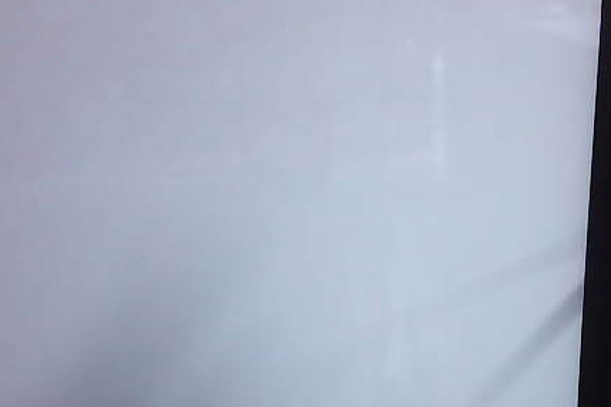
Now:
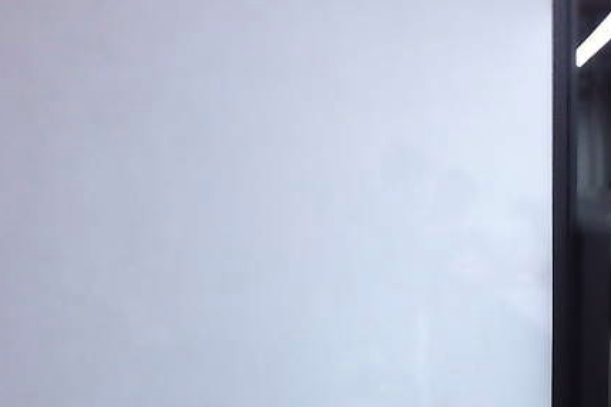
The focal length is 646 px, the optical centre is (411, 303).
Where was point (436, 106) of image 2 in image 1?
out of view
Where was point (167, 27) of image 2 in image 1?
out of view
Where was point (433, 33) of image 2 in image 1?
out of view
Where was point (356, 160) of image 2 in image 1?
out of view
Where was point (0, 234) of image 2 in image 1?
out of view
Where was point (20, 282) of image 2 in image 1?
out of view
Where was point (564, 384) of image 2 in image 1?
out of view
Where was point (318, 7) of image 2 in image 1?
out of view
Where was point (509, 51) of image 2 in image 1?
out of view
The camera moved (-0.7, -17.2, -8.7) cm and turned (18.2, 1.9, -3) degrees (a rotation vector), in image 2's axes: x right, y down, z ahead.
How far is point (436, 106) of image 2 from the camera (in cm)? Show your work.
In image 1: out of view, so can't triangulate
Depth ≈ 43.8 cm
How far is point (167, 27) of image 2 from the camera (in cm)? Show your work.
In image 1: out of view, so can't triangulate
Depth ≈ 43.0 cm
